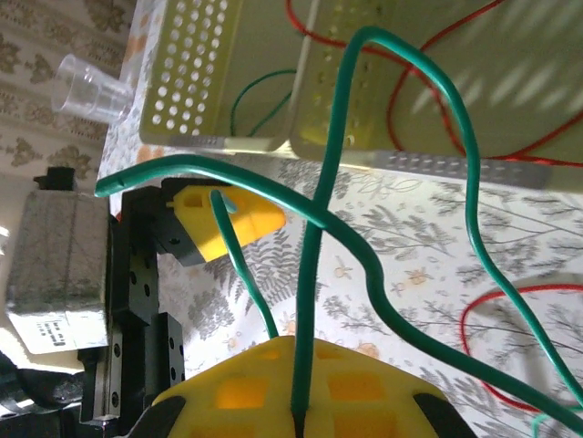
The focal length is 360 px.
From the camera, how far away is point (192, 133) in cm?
40.1

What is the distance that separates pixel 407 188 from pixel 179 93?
0.262 metres

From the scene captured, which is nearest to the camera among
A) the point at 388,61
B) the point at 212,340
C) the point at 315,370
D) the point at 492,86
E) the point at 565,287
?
the point at 315,370

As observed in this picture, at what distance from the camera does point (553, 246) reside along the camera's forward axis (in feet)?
0.671

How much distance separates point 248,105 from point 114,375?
0.983 ft

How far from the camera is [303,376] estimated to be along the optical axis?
66 mm

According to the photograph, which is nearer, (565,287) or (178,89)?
(565,287)

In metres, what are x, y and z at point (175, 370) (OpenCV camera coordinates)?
(-0.062, 0.078, 0.183)

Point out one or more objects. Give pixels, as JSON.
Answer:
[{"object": "green cable", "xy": [329, 182]}]

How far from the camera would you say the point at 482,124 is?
9.19 inches

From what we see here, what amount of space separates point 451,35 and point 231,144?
0.580 ft

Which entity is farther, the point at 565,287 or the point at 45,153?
the point at 45,153

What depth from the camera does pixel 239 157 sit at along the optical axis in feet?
1.259

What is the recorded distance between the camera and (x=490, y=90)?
9.16 inches

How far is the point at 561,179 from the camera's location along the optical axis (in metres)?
0.139

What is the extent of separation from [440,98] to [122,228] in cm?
22.4

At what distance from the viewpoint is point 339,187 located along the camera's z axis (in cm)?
30.1

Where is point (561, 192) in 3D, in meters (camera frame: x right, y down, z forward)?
(0.107, -0.010, 0.141)
